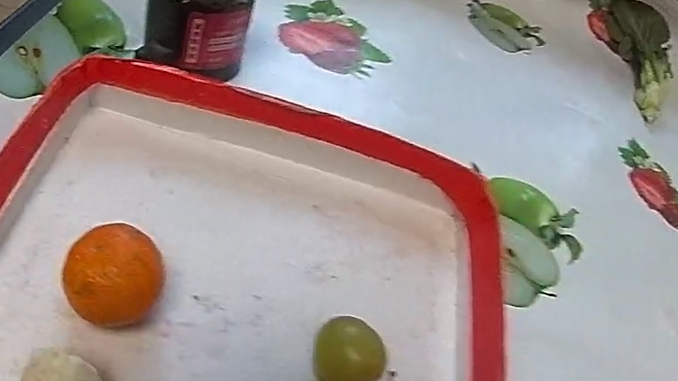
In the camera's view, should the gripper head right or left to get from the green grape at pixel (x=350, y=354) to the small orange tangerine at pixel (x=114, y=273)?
left
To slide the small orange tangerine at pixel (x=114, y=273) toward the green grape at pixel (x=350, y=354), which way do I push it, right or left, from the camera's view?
right
